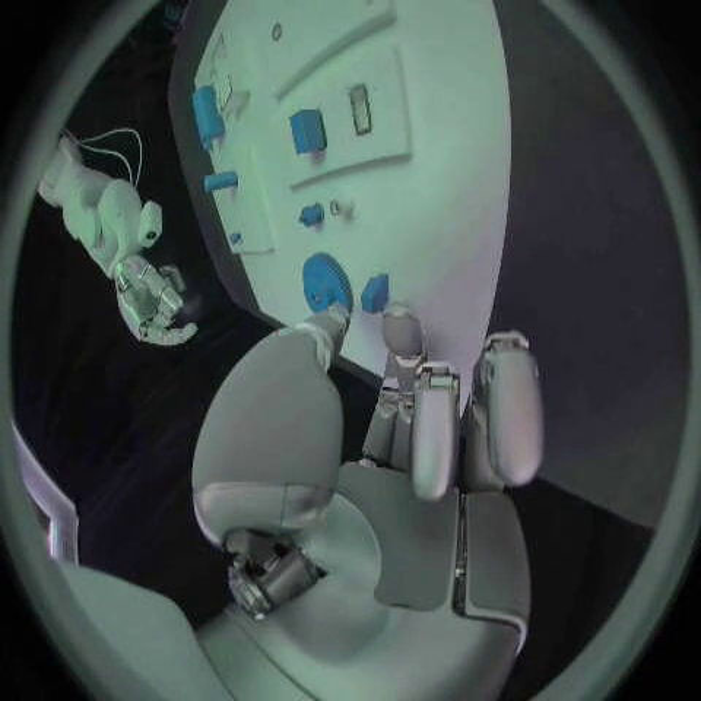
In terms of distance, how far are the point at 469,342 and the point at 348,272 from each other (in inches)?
4.51

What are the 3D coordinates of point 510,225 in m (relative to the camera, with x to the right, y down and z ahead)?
(0.090, -0.058, 0.084)

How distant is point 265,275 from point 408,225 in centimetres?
23.0

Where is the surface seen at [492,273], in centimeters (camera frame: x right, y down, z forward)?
(8.9, -4.0, 10.6)

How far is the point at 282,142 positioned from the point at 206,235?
356mm

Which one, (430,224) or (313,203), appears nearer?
(430,224)

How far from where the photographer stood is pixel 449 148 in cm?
7.8

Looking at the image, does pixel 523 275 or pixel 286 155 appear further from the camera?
pixel 286 155

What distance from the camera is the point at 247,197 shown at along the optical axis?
19.0cm

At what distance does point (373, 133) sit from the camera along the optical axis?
0.303 feet

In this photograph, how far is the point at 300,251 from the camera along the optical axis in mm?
198

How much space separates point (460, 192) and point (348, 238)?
0.09 metres

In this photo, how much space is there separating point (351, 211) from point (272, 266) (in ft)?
0.50

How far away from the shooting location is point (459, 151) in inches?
2.99

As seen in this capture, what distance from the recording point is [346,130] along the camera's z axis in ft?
0.32

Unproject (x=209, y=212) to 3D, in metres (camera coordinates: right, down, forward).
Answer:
(-0.270, -0.210, 0.285)

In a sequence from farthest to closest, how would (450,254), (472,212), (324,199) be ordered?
(324,199) > (450,254) > (472,212)

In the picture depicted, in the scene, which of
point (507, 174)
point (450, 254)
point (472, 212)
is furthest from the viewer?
point (450, 254)

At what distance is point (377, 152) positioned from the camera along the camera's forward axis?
9.8cm

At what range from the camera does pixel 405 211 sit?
0.379ft

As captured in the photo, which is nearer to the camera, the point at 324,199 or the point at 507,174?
the point at 507,174

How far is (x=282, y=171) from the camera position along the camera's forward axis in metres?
0.14

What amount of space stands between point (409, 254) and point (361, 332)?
0.09 m
